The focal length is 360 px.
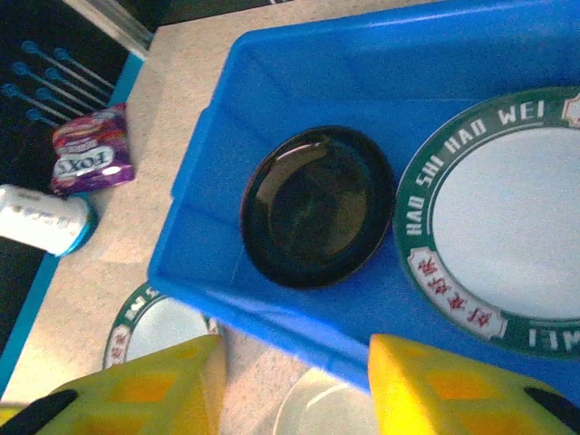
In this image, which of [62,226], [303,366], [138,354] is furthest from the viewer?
[62,226]

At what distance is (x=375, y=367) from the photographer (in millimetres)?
87

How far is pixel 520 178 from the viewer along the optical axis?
247mm

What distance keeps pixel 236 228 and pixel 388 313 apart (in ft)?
0.540

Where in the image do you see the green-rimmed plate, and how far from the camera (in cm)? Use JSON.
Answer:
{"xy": [507, 246], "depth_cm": 23.9}

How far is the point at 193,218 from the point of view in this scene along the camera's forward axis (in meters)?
0.311

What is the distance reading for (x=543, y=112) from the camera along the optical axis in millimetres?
244

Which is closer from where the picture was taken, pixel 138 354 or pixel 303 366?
pixel 303 366

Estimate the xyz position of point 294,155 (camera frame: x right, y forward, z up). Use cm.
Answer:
(0.3, 33.2, 6.1)

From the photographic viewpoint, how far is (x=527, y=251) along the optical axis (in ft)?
0.762

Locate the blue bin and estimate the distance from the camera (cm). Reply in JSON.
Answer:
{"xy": [273, 82], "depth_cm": 35.1}

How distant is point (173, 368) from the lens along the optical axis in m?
0.071

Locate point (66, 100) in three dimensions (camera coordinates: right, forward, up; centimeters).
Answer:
(-37.8, 59.1, 20.4)

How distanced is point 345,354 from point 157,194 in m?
0.366

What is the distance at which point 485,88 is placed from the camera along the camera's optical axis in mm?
270

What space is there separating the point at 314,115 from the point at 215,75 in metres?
0.200

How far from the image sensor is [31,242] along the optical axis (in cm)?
48.9

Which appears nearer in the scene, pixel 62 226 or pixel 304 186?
pixel 304 186

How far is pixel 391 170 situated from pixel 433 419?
0.243 meters
